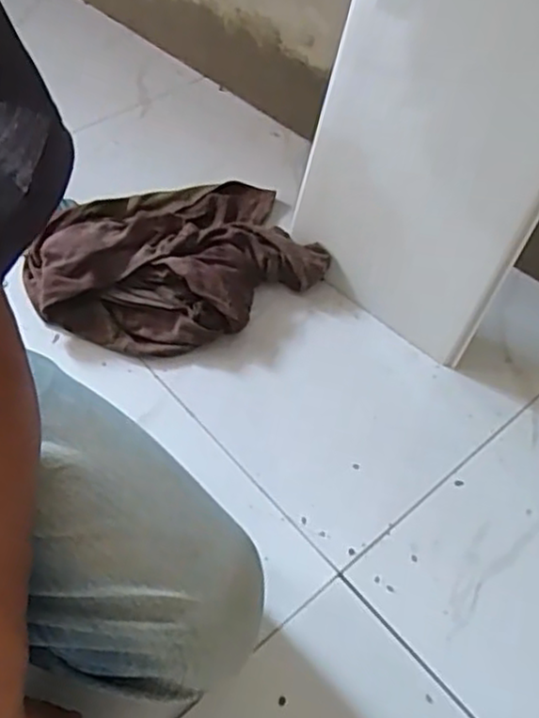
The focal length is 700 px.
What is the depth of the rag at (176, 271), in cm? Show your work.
Edge pixels: (27, 295), (330, 254)
Actual size ≈ 31.7 cm
Size in pixels = √((330 − 27)² + (295 − 254)²) = 306 px
Distance = focal length × actual size ÷ size in pixels = 700 × 31.7 ÷ 306 = 72.5 cm
